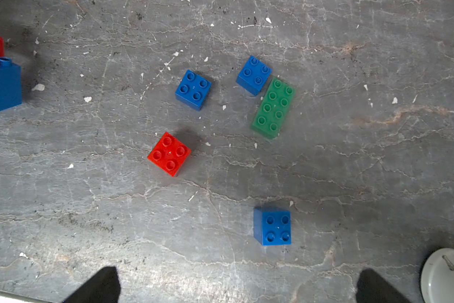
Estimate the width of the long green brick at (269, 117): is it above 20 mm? yes
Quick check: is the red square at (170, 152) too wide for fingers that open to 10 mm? yes
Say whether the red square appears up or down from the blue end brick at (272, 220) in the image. up
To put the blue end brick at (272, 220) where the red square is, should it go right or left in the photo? left
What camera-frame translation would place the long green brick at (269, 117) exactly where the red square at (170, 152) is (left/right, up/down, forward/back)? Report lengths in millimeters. left: 106 mm, down: 37 mm, back: 44 mm
